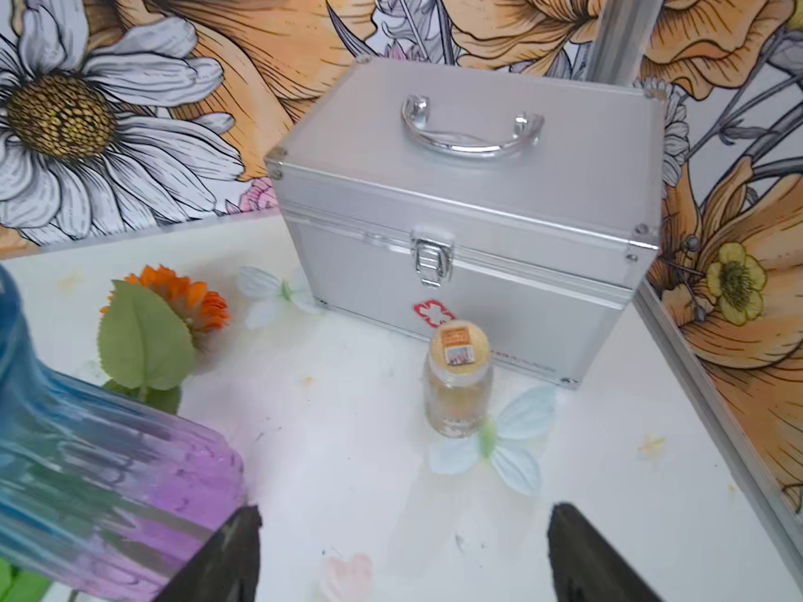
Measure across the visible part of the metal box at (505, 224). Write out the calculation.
Physical span ≈ 24.9 cm
Edge pixels: (277, 195), (656, 244)
Span in the image = sqrt((656 - 277)^2 + (244 - 195)^2) = 382 px
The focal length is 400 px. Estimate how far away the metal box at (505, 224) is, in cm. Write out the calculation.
Depth = focal length * physical span / span in the image = 400 * 24.9 / 382 = 26.1 cm
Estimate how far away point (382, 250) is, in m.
0.303
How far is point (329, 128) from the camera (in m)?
0.293
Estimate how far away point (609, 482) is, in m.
0.297
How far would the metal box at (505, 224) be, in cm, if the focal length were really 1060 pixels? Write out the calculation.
Depth = focal length * physical span / span in the image = 1060 * 24.9 / 382 = 69.1 cm
